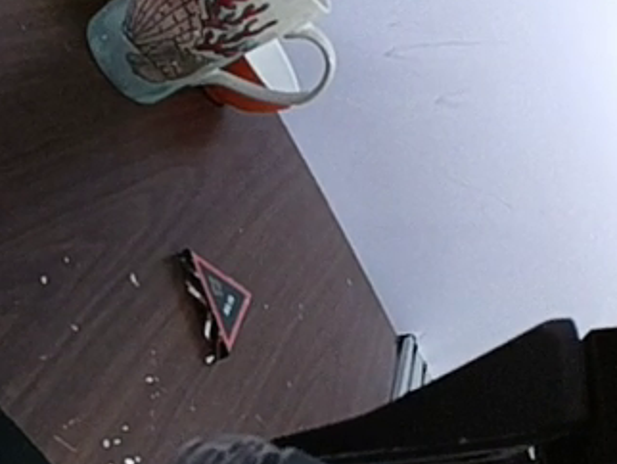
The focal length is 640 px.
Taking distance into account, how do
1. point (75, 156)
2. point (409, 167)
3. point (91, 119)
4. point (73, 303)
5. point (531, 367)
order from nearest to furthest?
point (531, 367), point (73, 303), point (75, 156), point (91, 119), point (409, 167)

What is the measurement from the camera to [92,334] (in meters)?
0.284

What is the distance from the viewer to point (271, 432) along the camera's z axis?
0.389 m

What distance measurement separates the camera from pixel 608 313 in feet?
2.343

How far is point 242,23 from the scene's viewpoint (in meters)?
0.371

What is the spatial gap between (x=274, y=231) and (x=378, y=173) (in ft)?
0.764

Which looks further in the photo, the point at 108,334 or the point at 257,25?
the point at 257,25

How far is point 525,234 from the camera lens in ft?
2.342

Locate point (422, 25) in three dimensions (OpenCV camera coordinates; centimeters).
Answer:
(12.7, -22.7, 68.2)

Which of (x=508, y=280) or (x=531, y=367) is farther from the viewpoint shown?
(x=508, y=280)

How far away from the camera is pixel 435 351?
77.6 centimetres

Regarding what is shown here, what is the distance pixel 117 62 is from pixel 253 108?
0.164m

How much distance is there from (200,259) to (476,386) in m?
0.283

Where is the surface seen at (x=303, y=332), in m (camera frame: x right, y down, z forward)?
(-0.004, 0.078, 0.500)

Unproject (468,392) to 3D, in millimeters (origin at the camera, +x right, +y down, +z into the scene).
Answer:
(30, 29, 115)

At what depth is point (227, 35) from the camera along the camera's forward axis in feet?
1.241

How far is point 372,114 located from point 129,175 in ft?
1.314

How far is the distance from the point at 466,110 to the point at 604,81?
0.160m

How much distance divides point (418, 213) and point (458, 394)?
62.8cm

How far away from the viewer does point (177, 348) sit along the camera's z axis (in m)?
0.341

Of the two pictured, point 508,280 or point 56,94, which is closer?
point 56,94

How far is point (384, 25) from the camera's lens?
2.269 feet

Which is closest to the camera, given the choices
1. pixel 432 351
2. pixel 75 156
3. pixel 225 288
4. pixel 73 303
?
pixel 73 303
